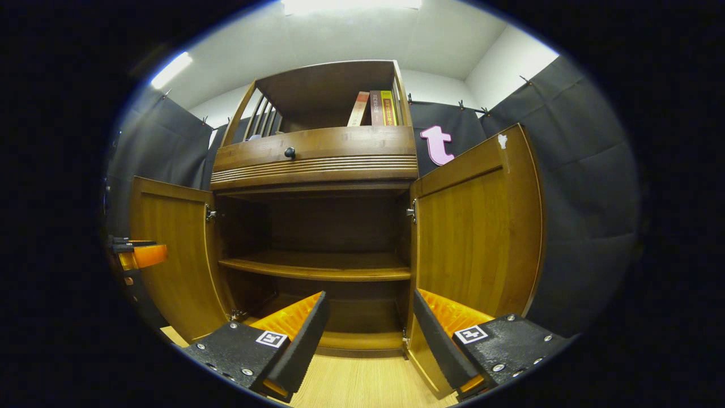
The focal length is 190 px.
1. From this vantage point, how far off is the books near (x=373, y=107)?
Roughly 575 mm.
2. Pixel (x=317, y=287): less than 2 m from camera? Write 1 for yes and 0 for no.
1
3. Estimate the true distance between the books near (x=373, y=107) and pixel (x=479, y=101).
Roughly 1864 mm.
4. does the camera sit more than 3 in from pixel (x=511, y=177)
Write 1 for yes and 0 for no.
1
